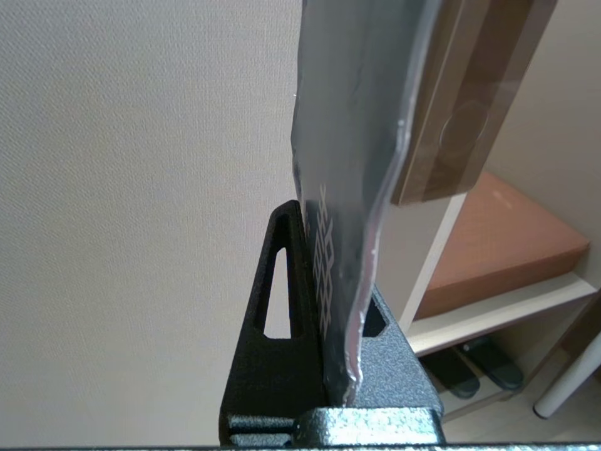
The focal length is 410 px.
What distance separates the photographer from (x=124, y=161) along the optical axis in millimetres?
194

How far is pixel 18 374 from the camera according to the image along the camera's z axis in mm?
236

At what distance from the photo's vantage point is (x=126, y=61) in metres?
0.17

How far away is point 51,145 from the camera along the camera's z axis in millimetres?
175

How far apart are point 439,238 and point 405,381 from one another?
0.984ft

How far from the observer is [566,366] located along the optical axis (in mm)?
1036

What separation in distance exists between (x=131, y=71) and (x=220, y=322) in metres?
0.18

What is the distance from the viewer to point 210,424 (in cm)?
37.0

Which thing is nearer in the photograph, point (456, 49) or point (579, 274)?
point (456, 49)

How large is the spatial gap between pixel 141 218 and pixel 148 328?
88 mm

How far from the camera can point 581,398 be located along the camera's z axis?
3.810 ft

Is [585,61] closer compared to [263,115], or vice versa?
[263,115]

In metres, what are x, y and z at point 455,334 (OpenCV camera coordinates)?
(0.270, 0.193, 0.748)

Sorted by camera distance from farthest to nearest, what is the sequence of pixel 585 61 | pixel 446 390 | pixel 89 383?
pixel 446 390, pixel 585 61, pixel 89 383

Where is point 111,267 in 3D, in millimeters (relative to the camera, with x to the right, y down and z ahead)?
(-108, 24, 224)

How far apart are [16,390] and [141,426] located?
11.2 centimetres

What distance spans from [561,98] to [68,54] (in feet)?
3.29

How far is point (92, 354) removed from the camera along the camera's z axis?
25.4 centimetres

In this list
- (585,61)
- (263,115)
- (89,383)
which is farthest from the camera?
(585,61)

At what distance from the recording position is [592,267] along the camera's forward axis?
913 mm

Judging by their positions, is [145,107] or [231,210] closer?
[145,107]

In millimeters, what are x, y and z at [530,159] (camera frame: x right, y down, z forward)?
(524, -152, 993)

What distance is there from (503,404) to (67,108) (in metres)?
1.24
